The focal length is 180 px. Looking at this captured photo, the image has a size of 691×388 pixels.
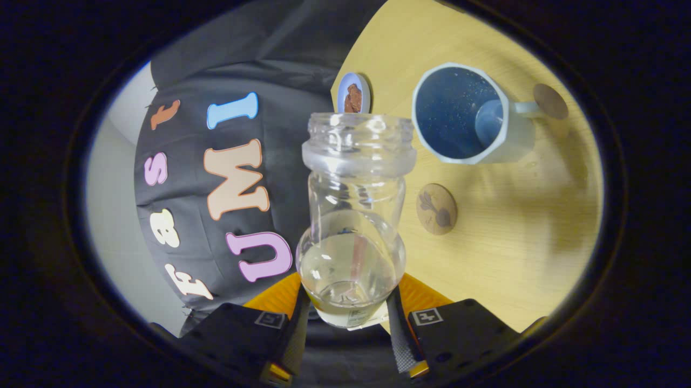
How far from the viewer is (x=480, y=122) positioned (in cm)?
13.1

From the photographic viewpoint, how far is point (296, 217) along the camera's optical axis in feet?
2.443

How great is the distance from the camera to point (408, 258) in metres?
0.371

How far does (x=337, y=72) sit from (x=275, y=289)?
0.984 meters

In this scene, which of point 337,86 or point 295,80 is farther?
point 295,80

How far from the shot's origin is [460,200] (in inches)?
8.06

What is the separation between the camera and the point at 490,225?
0.523ft

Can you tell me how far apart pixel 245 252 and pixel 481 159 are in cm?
90.0

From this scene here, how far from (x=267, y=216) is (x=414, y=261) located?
2.056ft

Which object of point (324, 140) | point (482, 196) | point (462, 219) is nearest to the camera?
point (324, 140)

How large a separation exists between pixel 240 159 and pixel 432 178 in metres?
0.748

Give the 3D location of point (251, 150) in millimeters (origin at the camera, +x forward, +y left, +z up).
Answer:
(659, 432, 253)

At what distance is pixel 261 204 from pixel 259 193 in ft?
0.178

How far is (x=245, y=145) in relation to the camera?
0.648 meters

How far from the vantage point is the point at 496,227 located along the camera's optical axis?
150 millimetres

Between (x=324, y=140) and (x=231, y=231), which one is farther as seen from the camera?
(x=231, y=231)

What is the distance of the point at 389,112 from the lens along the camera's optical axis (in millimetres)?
316

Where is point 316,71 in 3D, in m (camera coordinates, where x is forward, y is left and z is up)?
(0.641, 0.169, 0.748)

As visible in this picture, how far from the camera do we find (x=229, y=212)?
2.180ft

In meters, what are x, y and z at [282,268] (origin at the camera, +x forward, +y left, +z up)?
(0.752, 0.328, -0.372)

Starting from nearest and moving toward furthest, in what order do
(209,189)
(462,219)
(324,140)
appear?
(324,140) < (462,219) < (209,189)

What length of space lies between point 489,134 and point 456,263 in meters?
0.215

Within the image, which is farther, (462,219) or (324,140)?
(462,219)
